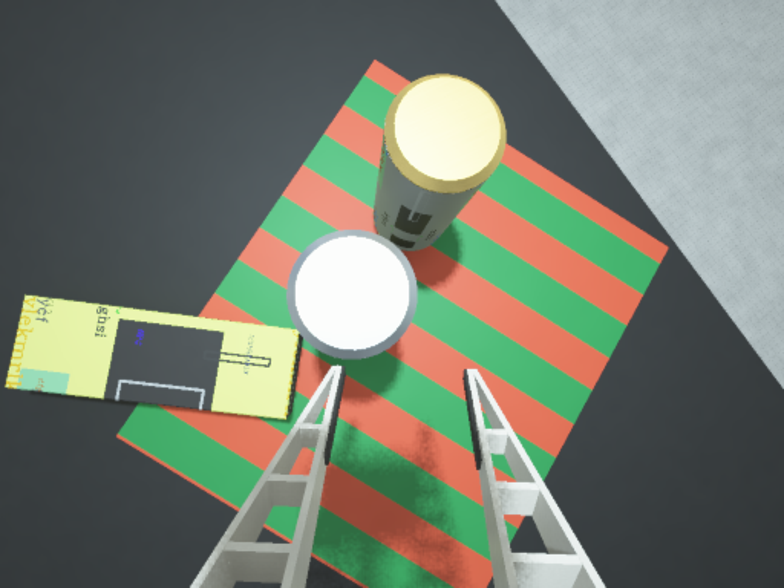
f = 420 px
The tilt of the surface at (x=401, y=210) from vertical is 0 deg.
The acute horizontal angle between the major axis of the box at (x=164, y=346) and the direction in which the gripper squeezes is 6 deg.
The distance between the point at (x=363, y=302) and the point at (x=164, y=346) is 0.16 metres.
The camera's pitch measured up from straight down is 7 deg.
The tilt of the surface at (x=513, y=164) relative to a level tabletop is 0 deg.
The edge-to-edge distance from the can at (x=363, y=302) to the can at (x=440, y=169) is 0.03 metres.
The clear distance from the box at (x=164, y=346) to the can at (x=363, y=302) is 0.01 metres.
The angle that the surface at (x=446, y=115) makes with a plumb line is 90 deg.
